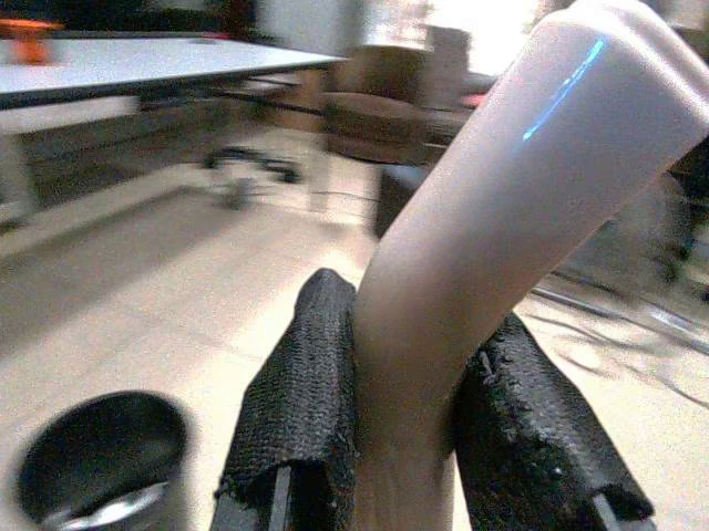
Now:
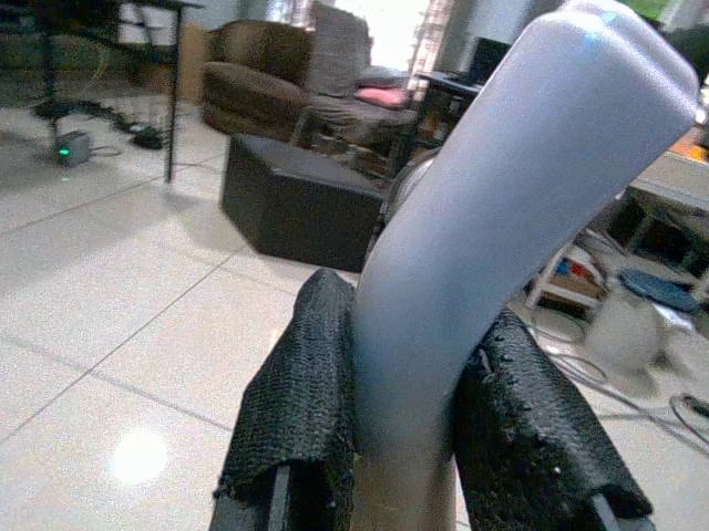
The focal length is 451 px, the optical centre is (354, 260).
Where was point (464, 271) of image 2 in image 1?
moved
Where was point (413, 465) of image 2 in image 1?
moved
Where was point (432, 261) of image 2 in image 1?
moved
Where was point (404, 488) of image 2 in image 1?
moved
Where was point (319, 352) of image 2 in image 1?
on the gripper
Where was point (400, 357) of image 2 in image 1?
moved
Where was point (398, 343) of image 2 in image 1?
moved
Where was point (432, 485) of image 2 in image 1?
on the gripper
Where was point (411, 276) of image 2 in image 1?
moved
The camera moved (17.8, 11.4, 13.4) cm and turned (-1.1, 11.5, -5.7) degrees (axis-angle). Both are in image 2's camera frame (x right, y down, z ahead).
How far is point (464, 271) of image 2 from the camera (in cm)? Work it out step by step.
Same point in image 1: it moved, so can't triangulate
Depth by eye ≈ 6.5 cm
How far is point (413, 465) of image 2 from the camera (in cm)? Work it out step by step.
Same point in image 1: it moved, so can't triangulate
Depth by eye ≈ 7.6 cm
